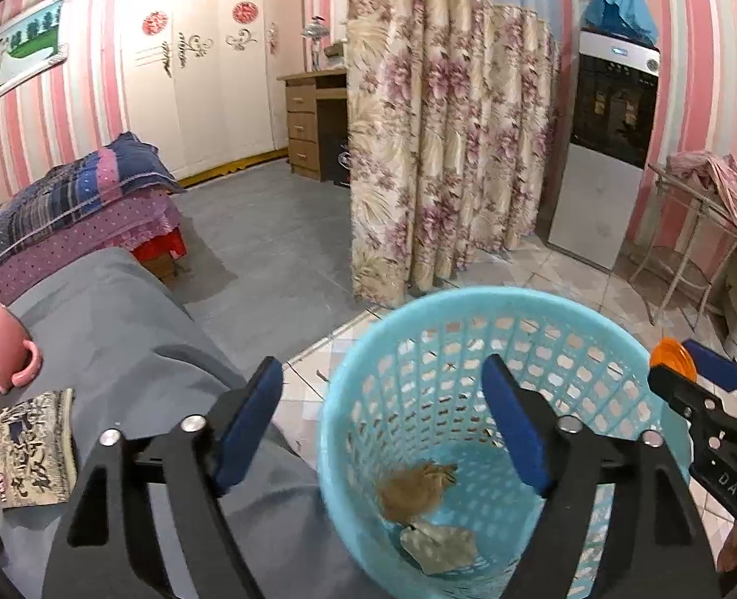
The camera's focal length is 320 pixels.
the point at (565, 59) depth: 958mm
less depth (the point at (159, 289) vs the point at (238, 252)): The point at (159, 289)
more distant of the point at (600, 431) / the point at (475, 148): The point at (475, 148)
